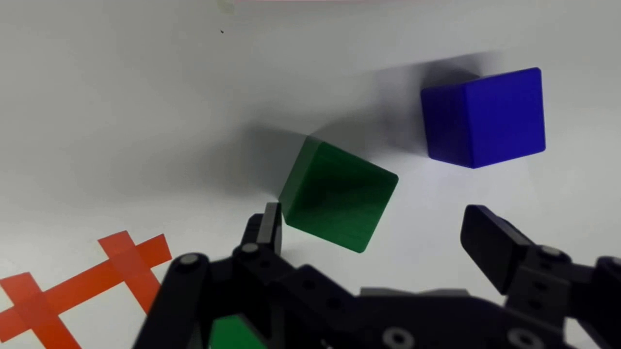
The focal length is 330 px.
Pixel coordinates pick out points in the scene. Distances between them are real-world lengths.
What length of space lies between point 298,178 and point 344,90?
0.072 meters

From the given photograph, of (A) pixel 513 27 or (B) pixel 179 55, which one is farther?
(A) pixel 513 27

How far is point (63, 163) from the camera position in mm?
200

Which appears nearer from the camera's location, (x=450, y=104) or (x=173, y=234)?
(x=450, y=104)

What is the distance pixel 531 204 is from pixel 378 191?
0.158 metres

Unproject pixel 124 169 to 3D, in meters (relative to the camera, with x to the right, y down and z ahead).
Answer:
(-0.112, -0.003, 0.206)

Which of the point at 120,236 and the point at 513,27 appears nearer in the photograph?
the point at 120,236

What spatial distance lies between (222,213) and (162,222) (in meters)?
0.038

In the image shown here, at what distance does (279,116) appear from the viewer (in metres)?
0.217

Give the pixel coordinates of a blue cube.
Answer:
[490,121]

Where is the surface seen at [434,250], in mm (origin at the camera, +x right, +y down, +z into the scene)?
(98, 59, 253)

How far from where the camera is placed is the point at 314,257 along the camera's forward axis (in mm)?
237

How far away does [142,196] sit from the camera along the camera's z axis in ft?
0.691

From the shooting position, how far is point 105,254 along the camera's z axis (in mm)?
213

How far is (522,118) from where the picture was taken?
191 millimetres

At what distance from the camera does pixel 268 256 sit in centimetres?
11.1

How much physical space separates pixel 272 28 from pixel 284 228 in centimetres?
13.1

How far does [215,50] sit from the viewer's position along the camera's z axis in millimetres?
204
